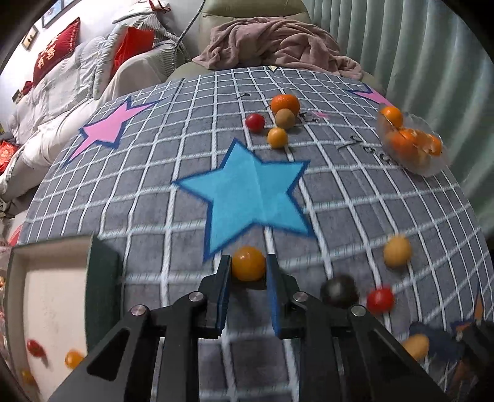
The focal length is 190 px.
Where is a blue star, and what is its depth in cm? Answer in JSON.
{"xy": [247, 192], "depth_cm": 16.4}
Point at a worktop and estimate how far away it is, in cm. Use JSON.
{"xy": [185, 130], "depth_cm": 22.4}
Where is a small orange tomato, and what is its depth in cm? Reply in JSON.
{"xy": [248, 263], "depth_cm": 11.1}
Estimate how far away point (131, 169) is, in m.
0.188
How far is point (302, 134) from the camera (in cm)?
21.2
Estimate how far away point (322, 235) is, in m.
0.139
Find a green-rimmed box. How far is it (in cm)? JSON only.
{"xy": [102, 278], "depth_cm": 10.1}
